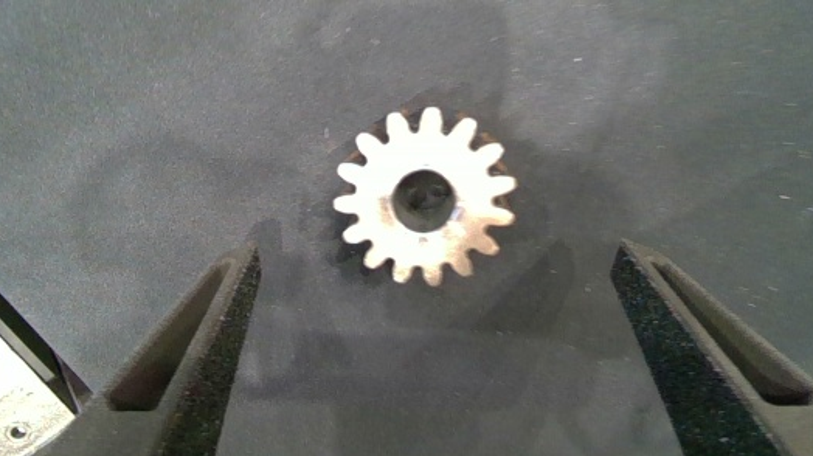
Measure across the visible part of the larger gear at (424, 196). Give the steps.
Real size ≈ 3.6 cm
Edges: (370, 241), (490, 142)
Size in pixels = √((490 - 370)² + (241 - 142)²) = 156 px
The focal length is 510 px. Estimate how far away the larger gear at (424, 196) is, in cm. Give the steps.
Distance = focal length · real size / size in pixels = 510 · 3.6 / 156 = 11.8 cm
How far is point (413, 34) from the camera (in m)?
0.126
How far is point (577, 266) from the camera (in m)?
0.145
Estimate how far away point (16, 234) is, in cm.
15.4
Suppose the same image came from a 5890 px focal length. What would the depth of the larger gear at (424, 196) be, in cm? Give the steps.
Distance = focal length · real size / size in pixels = 5890 · 3.6 / 156 = 135.9 cm
